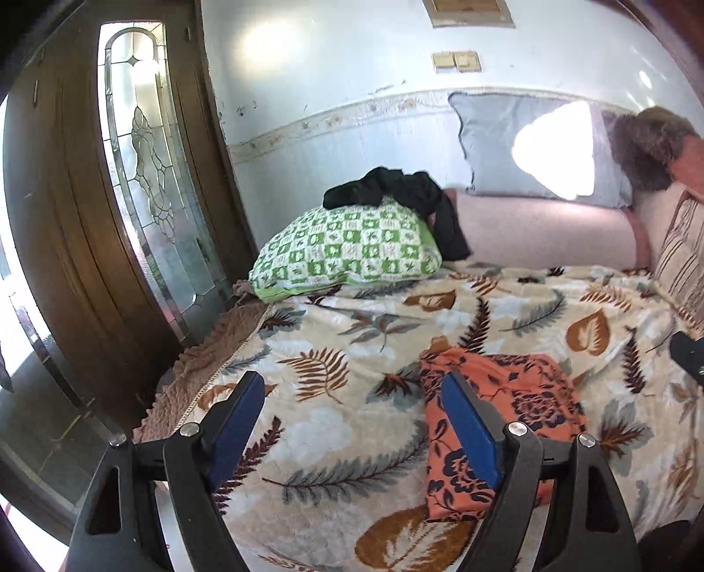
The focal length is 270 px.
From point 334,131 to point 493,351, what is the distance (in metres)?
0.953

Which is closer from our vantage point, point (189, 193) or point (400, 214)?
point (400, 214)

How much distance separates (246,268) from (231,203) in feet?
1.053

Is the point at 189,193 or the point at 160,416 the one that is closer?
the point at 160,416

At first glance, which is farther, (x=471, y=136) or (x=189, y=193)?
(x=189, y=193)

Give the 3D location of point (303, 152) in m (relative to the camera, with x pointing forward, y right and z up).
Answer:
(0.997, -0.199, 0.632)

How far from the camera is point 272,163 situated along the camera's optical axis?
1069mm

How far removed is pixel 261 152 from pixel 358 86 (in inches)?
20.92

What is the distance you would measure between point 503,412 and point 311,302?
53.2cm

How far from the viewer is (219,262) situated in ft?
3.508

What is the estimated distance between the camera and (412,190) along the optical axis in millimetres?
716

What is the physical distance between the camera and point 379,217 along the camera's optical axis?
2.219 feet

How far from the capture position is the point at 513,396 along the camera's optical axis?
299mm

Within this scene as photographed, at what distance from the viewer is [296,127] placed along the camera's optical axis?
94.5 cm

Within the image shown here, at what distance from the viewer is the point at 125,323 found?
0.656 meters

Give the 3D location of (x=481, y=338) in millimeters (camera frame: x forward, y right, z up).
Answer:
(489, 259, -72)

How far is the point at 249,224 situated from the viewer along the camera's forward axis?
4.088 feet

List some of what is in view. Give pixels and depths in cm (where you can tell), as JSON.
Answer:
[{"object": "green checked pillow", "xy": [347, 251], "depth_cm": 65.1}, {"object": "wooden door", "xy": [88, 229]}, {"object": "black garment", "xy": [396, 193], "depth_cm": 73.7}]
